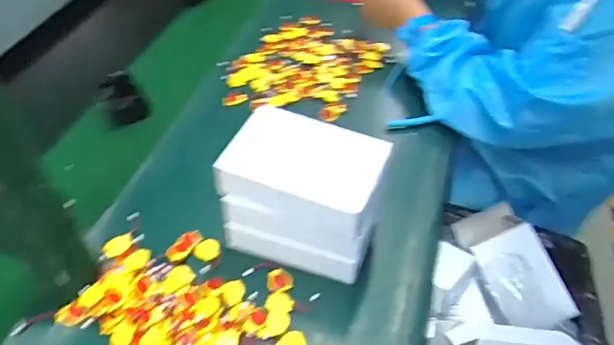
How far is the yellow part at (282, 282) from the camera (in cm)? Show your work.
Opposite edges: (266, 280), (294, 281)
Real size ≈ 2.7 cm
Size in pixels = √((294 - 266)² + (281 - 280)²) = 28 px
Focal length ≈ 490 px
Depth = focal length · real size / size in pixels = 490 · 2.7 / 28 = 47.2 cm
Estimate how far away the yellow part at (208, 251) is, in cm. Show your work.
Opposite edges: (193, 251), (220, 251)
Real size ≈ 2.9 cm
Size in pixels = 220 - 193 = 27 px
Depth = focal length · real size / size in pixels = 490 · 2.9 / 27 = 52.6 cm
